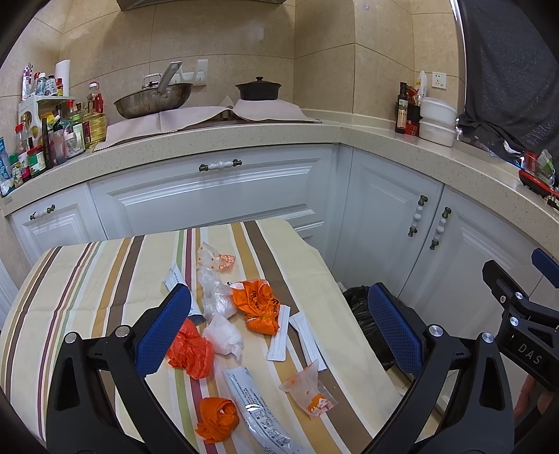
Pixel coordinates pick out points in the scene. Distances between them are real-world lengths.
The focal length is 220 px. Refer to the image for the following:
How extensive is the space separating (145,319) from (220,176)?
0.550 meters

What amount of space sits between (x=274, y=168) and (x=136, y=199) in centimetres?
41.8

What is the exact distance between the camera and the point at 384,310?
0.295ft

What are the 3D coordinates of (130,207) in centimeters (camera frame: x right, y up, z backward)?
(-42.0, 5.0, -49.6)

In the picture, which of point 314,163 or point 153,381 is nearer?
point 153,381

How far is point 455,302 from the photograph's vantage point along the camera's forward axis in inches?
15.76

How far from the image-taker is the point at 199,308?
282mm

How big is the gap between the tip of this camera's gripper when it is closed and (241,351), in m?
0.153

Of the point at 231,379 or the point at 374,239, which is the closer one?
the point at 231,379

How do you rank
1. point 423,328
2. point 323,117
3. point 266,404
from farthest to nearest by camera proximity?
point 323,117 → point 266,404 → point 423,328

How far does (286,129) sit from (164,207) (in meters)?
0.411

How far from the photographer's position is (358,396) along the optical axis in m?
0.181

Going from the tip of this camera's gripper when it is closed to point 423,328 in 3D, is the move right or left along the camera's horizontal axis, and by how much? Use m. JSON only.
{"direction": "right", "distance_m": 0.059}

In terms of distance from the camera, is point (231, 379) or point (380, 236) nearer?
point (231, 379)

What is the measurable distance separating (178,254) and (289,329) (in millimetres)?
272

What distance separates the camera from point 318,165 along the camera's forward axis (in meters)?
0.709

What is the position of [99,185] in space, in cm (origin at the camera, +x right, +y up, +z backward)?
(-48.5, 10.9, -42.0)

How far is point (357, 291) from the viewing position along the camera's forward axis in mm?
620

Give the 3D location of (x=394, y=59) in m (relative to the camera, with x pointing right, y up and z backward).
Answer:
(0.527, 0.768, -0.669)

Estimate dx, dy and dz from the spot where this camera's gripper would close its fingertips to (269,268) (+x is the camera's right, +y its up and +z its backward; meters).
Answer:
(-0.019, -0.042, -0.250)

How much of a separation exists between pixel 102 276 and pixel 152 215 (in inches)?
9.90

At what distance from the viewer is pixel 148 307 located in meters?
0.283

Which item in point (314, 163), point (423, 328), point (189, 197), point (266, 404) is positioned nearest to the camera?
point (423, 328)

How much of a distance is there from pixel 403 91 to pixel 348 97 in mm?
258

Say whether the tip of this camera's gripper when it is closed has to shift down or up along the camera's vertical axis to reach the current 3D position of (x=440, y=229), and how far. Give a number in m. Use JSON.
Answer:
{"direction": "up", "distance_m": 0.026}

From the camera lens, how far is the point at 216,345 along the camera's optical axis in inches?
8.77

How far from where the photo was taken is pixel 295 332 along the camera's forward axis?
0.883 feet
